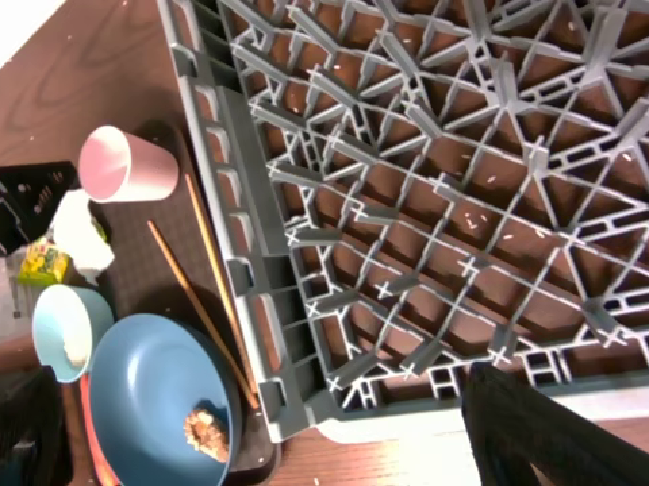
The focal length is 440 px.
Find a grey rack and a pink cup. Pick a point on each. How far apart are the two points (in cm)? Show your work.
Grey rack: at (630, 319), depth ≈ 28.1 cm
Pink cup: at (129, 169), depth ≈ 41.6 cm
Offset in the image plane ≈ 38.4 cm
Depth offset = 41.6 - 28.1 = 13.5 cm
Distance = sqrt(offset in the image plane^2 + depth offset^2) = sqrt(38.4^2 + 13.5^2) = 40.7 cm
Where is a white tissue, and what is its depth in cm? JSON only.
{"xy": [77, 238], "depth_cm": 54.8}
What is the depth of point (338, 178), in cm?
38.8
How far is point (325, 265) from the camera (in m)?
0.386
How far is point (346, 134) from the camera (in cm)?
37.2
